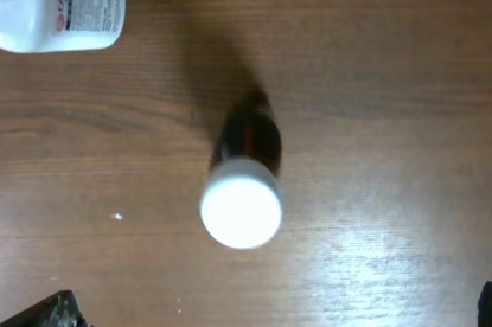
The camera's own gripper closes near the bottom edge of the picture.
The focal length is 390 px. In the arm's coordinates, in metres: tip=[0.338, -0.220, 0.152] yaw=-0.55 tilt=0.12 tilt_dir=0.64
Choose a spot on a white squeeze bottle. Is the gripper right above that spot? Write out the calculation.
White squeeze bottle: at (42, 5)
Where the gripper would land: (257, 227)
Offset right in the picture ≈ -0.074 m
Offset up in the picture ≈ 0.077 m
Picture right, in the arm's axes = (cos(yaw), sin(yaw)) = (cos(-0.55), sin(-0.55)) = (0.853, -0.523)
Picture up, in the arm's axes = (-sin(yaw), cos(yaw)) = (0.523, 0.853)
Move = offset right · picture right + offset up · picture up = -0.074 · (0.853, -0.523) + 0.077 · (0.523, 0.853) = (-0.023, 0.104) m
New position = tip + move = (0.338, -0.220) + (-0.023, 0.104) = (0.315, -0.116) m
Distance to move = √((-0.023)² + 0.104²) = 0.107 m
Lined up (within 0.02 m)? 0.107 ≥ 0.02, so no
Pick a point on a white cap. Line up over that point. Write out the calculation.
White cap: at (241, 204)
Where the gripper would land: (257, 227)
Offset right in the picture ≈ -0.006 m
Offset up in the picture ≈ 0.009 m
Picture right, in the arm's axes = (cos(yaw), sin(yaw)) = (cos(-0.55), sin(-0.55)) = (0.853, -0.523)
Picture up, in the arm's axes = (-sin(yaw), cos(yaw)) = (0.523, 0.853)
Move = offset right · picture right + offset up · picture up = -0.006 · (0.853, -0.523) + 0.009 · (0.523, 0.853) = (0.000, 0.011) m
New position = tip + move = (0.338, -0.220) + (0.000, 0.011) = (0.338, -0.209) m
Distance to move = √(0.000² + 0.011²) = 0.011 m
Lined up already (within 0.02 m)? 0.011 < 0.02, so yes
